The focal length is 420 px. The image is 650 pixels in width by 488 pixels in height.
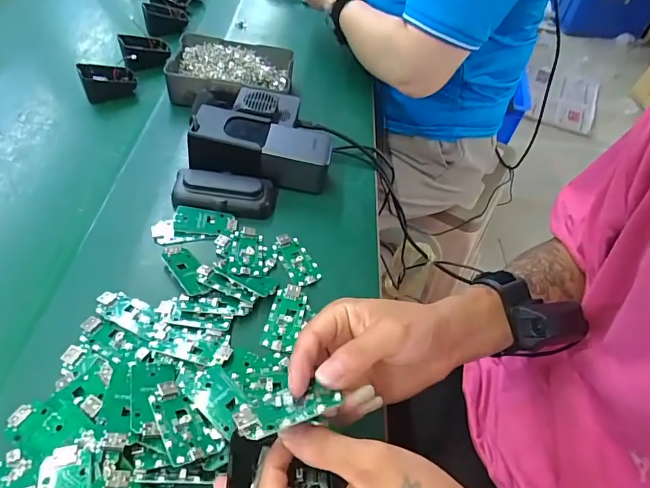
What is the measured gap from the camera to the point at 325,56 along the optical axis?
0.81m

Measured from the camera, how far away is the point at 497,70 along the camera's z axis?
0.68 m

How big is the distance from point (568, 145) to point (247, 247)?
1.89m

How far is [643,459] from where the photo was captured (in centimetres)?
30.2

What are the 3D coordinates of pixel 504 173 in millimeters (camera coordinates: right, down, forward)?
(401, -157, 944)

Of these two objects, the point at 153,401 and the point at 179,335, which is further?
the point at 179,335

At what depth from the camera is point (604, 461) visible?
1.097ft

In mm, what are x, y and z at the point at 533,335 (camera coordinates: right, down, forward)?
(157, 69, 319)

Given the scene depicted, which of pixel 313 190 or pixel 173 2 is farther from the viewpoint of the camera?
pixel 173 2

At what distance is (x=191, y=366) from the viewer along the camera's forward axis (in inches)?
13.42

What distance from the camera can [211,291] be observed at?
0.39 meters

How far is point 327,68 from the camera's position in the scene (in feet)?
2.75

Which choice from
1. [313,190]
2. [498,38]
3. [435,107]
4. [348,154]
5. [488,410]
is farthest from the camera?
[435,107]

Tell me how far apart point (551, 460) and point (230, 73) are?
564 millimetres

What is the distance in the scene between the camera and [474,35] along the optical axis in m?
0.56

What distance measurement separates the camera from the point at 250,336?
0.37 meters

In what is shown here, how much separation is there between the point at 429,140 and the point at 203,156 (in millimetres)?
425

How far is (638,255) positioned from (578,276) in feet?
0.34

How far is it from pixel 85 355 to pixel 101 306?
1.71 inches

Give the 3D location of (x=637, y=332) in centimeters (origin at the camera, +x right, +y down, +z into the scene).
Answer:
(21.4, 6.1, 28.9)

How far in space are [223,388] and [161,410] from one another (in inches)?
1.79

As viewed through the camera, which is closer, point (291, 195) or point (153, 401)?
point (153, 401)

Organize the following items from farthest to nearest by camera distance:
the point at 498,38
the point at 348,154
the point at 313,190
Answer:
the point at 498,38
the point at 348,154
the point at 313,190
